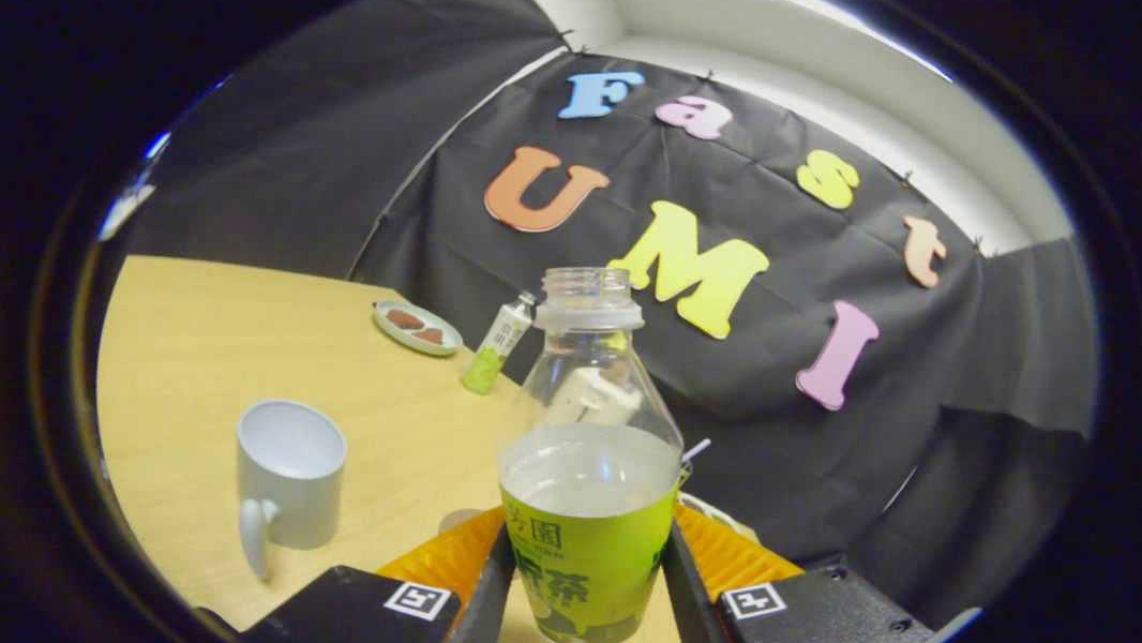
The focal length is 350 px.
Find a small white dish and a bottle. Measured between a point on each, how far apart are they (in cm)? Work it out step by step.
Small white dish: at (404, 337), depth ≈ 58.1 cm
Bottle: at (589, 440), depth ≈ 9.8 cm
Offset in the image plane ≈ 36.7 cm
Depth offset = 58.1 - 9.8 = 48.3 cm
Distance = sqrt(offset in the image plane^2 + depth offset^2) = sqrt(36.7^2 + 48.3^2) = 60.7 cm
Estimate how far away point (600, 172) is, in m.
0.760
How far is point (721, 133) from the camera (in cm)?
70.0
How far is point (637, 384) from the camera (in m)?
0.107
